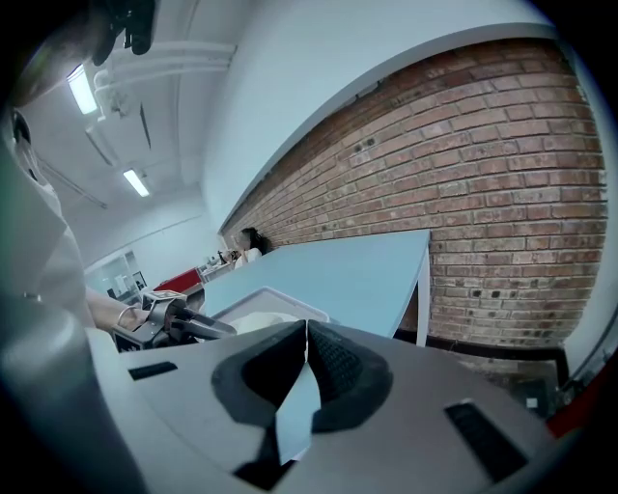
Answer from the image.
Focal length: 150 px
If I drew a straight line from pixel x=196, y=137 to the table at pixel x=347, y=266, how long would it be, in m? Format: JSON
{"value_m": 3.506}
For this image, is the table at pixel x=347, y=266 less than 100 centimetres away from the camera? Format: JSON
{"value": true}
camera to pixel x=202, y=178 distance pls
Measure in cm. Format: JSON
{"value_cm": 303.6}
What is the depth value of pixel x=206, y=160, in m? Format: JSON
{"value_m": 2.267}
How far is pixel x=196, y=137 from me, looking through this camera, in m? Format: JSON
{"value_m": 1.982}
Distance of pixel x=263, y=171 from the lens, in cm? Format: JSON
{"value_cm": 110.4}
